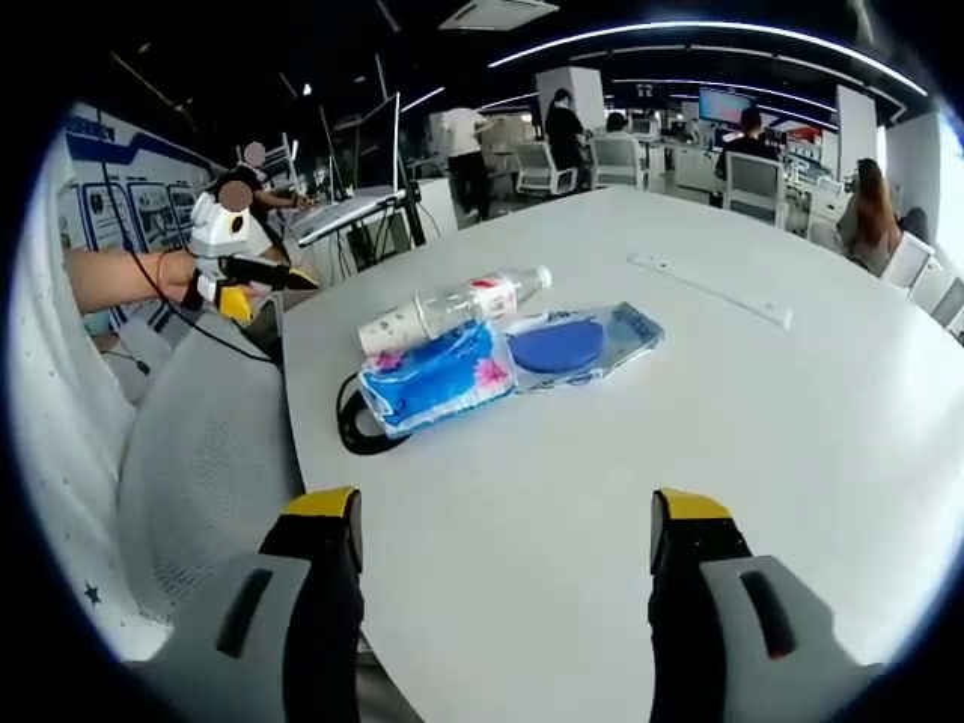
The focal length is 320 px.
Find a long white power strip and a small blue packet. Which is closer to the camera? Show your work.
Long white power strip: pixel (768, 309), depth ~ 34.5 cm
Small blue packet: pixel (416, 387), depth ~ 28.5 cm
Depths: 28.5 < 34.5
Closer to the camera: small blue packet
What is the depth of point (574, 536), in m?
0.191
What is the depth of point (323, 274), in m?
1.700
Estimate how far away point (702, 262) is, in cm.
47.8
